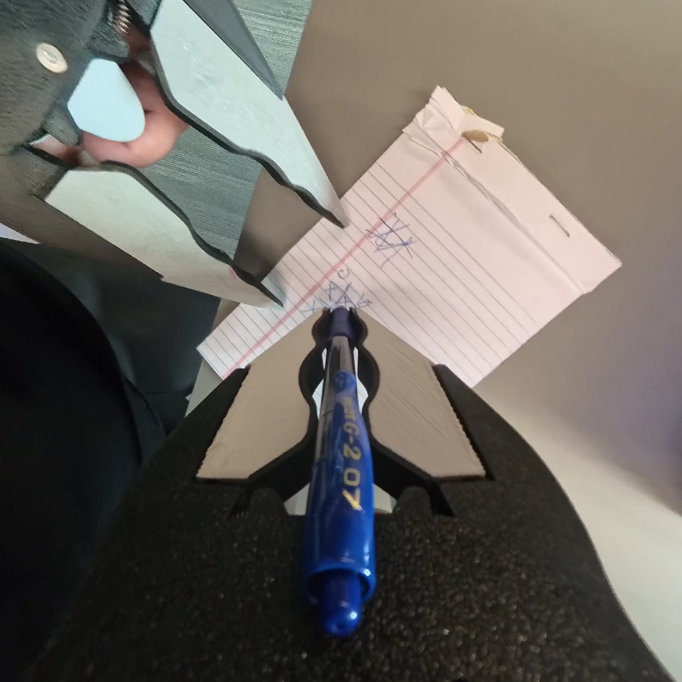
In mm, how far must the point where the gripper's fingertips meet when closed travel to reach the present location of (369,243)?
46

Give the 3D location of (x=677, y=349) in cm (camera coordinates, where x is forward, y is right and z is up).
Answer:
(14.7, 17.3, -0.4)

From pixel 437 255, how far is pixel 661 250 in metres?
0.11

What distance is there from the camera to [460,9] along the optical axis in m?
0.15

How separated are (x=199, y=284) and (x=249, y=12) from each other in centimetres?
129.6

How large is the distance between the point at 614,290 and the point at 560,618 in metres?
0.17

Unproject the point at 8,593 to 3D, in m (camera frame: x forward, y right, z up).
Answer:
(0.112, -0.131, -0.099)

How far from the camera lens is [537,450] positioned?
0.525 ft

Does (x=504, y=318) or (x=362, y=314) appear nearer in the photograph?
(x=362, y=314)

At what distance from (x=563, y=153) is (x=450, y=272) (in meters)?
0.08

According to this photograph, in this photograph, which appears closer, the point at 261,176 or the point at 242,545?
the point at 242,545

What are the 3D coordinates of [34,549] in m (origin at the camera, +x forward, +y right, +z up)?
(0.122, -0.131, -0.089)

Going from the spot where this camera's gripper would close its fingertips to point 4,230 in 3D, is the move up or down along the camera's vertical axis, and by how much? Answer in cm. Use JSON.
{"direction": "up", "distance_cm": 8.8}

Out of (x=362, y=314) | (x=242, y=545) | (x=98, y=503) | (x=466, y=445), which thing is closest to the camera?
(x=242, y=545)

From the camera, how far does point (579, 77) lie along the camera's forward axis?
145mm

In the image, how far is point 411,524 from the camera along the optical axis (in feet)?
0.17

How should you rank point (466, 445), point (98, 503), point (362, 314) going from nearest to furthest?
point (466, 445) < point (362, 314) < point (98, 503)

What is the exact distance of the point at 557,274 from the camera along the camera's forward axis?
0.15 m

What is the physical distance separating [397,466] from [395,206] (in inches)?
5.59

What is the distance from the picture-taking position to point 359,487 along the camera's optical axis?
5.0 cm

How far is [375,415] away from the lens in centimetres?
7.8

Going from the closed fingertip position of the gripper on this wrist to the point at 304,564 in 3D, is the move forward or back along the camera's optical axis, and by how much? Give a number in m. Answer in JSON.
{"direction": "back", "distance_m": 0.108}

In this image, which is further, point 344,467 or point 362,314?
point 362,314

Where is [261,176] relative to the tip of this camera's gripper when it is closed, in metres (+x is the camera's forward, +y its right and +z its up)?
(0.019, -0.047, 0.085)

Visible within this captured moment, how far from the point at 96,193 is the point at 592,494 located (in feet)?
0.88

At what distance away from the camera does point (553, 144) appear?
0.487ft

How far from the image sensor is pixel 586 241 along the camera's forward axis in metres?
0.15
